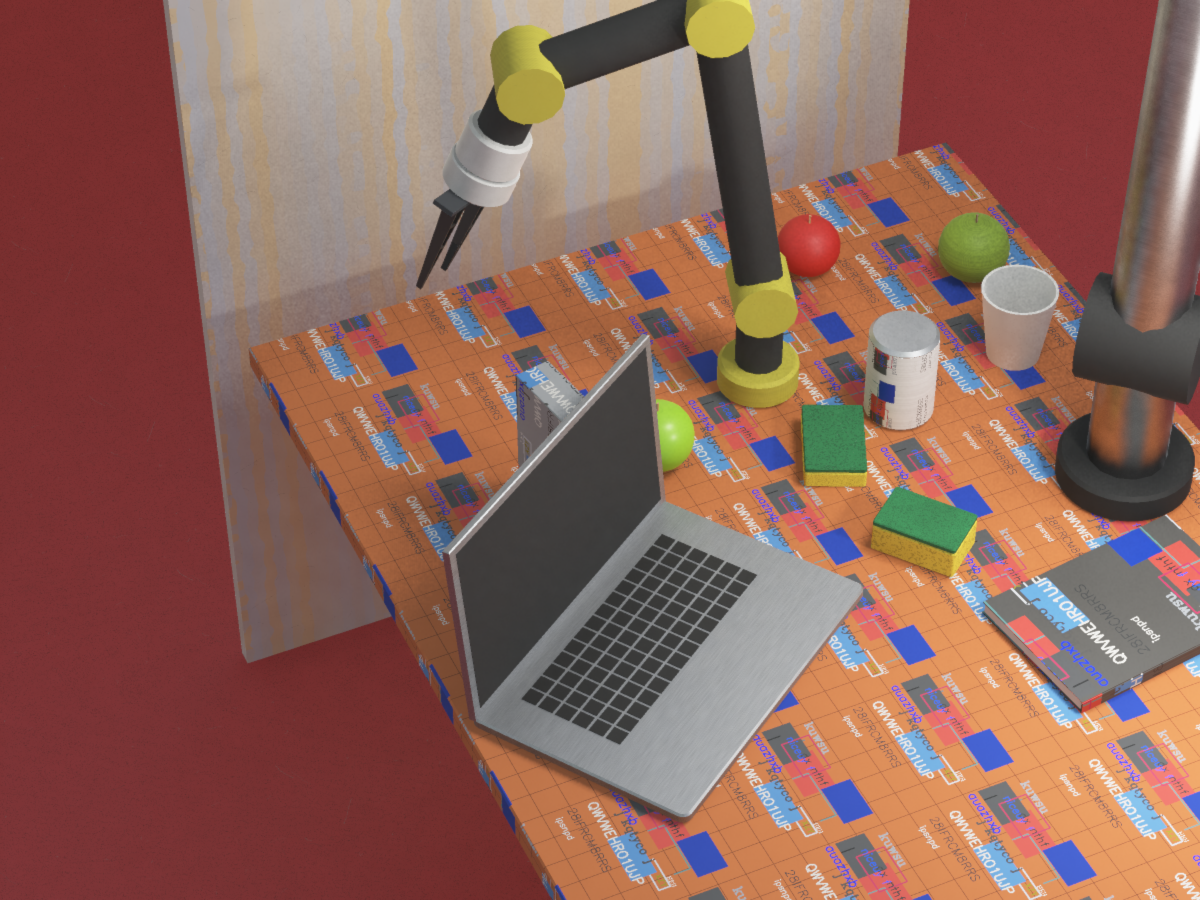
(1) dist the spot at pixel [627, 857] to the can @ [901, 370] (m)?
Solution: Approximately 0.65 metres.
(2) Please determine how far apart the cup @ [1017, 314] and the sponge @ [924, 531] are. Measure in m.
Solution: Approximately 0.30 metres.
(3) How far away from the viewer does the sponge @ [924, 531] sit (m)?
Solution: Approximately 3.12 metres.
(4) The spot at pixel [1060, 601] and the spot at pixel [777, 143]: distance (m)?
Solution: Approximately 0.85 metres.
(5) closer to camera: the spot at pixel [627, 857] or the spot at pixel [777, 143]?
Solution: The spot at pixel [627, 857].
